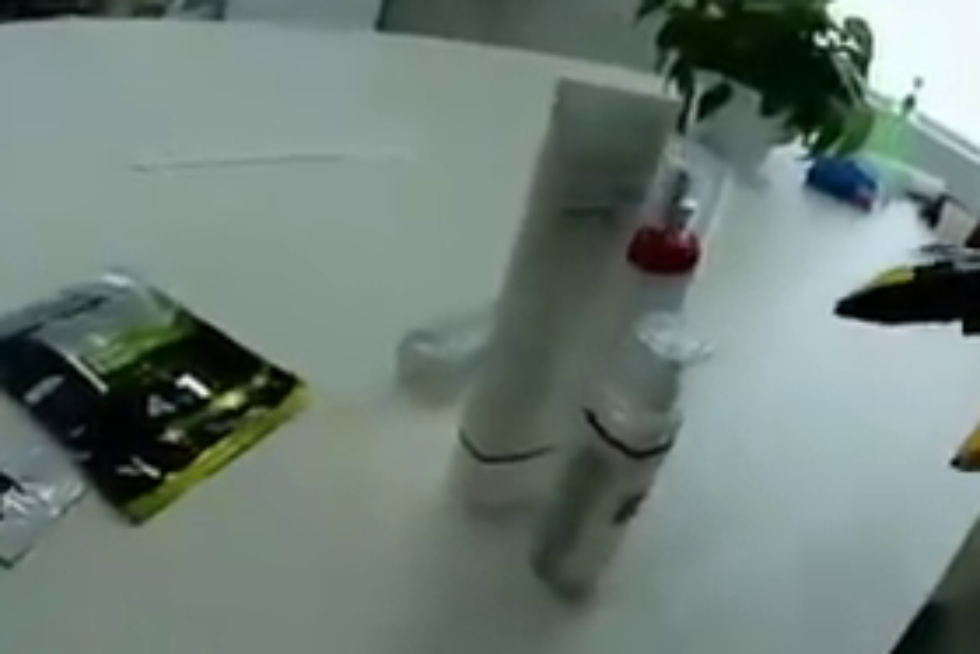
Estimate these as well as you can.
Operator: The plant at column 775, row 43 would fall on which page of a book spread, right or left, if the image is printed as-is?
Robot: Right
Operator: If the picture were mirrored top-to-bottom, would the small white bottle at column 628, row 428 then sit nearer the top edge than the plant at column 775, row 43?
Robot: Yes
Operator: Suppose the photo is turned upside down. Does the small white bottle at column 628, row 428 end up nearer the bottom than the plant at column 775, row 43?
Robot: No
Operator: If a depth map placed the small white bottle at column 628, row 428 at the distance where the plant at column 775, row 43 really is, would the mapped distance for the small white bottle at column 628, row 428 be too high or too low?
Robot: Too high
